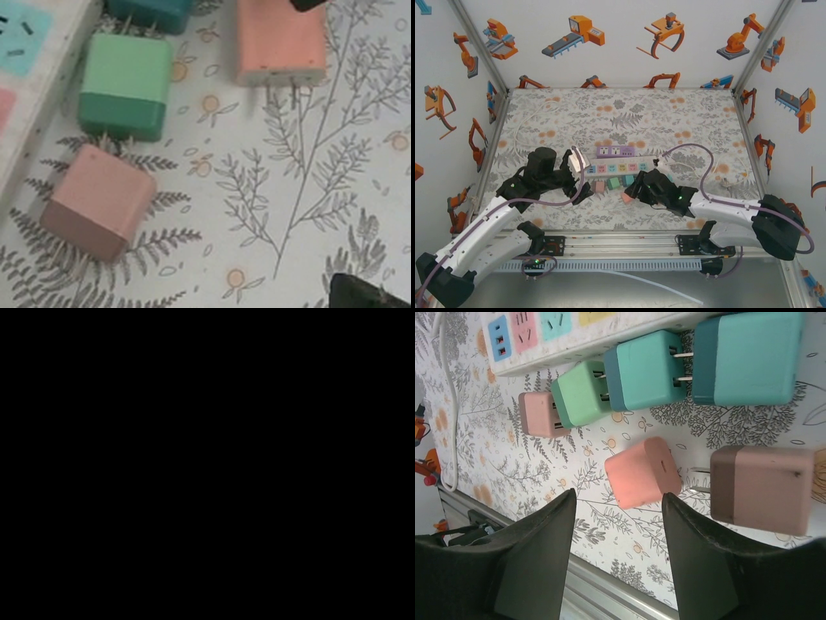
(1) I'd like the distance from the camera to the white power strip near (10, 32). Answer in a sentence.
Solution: The camera is separated from the white power strip near (10, 32) by 11.5 inches.
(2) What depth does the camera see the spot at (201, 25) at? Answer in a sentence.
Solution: Looking through the camera, the spot at (201, 25) is about 13.1 inches away.
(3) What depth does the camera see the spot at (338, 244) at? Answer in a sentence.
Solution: Relative to the camera, the spot at (338, 244) sits at a depth of 12.3 inches.
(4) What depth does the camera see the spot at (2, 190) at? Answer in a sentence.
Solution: Relative to the camera, the spot at (2, 190) sits at a depth of 11.0 inches.
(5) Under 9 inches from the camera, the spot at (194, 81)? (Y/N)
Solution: N
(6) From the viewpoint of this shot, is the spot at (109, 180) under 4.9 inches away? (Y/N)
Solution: N
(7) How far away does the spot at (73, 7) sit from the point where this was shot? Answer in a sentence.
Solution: The spot at (73, 7) appears at a camera distance of 11.7 inches.
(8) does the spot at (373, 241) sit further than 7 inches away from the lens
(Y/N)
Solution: Y
